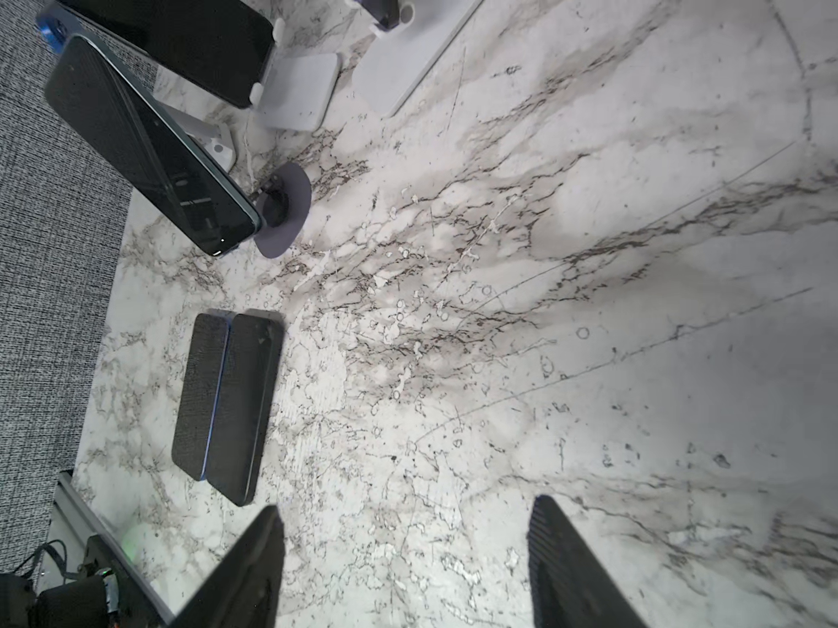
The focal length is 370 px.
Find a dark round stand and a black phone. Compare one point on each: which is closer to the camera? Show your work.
Dark round stand: at (285, 194), depth ≈ 34.2 cm
Black phone: at (95, 92), depth ≈ 23.7 cm
Compare the depths: 23.7 < 34.2
Answer: black phone
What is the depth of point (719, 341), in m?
0.146
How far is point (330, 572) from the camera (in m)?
0.244
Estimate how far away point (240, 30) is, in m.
0.302
